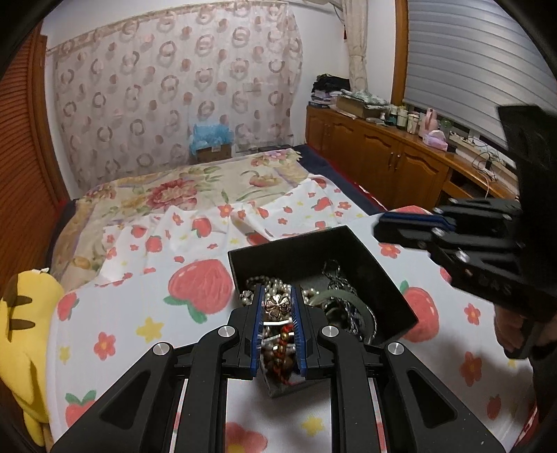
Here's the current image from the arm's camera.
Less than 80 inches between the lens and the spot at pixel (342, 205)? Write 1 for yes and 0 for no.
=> 1
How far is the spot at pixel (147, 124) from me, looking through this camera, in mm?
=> That's 1377 millimetres.
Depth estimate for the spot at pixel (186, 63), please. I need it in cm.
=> About 120.6 centimetres.
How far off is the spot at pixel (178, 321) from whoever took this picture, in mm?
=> Somewhere near 192 millimetres.
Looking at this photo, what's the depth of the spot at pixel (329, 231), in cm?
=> I'd estimate 21.7 centimetres.
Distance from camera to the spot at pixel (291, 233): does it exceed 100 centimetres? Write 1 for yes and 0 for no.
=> 0
